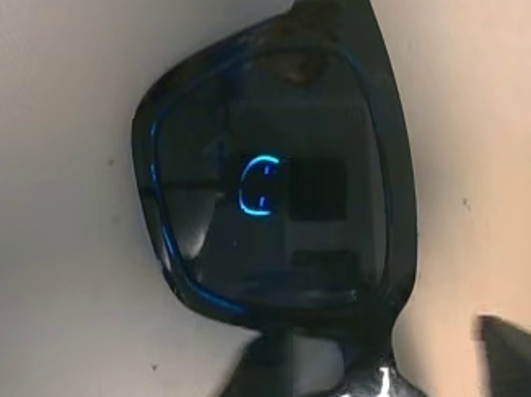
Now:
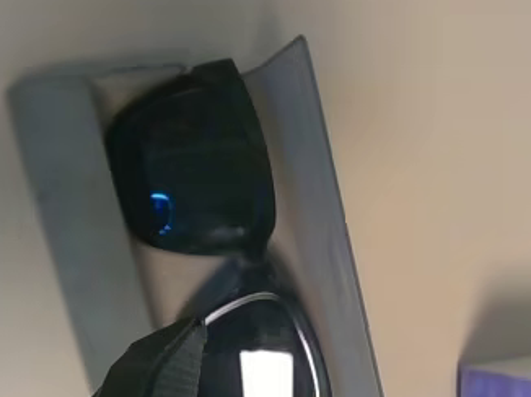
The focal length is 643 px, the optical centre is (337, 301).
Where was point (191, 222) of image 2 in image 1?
moved
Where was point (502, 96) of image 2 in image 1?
out of view
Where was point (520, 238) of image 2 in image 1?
out of view
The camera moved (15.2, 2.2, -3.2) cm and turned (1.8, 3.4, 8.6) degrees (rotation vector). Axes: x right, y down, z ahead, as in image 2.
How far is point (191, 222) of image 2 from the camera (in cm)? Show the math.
In image 1: it moved, so can't triangulate
Estimated depth ≈ 22.7 cm
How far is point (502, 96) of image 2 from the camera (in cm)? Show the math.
In image 1: out of view, so can't triangulate
Estimated depth ≈ 31.8 cm
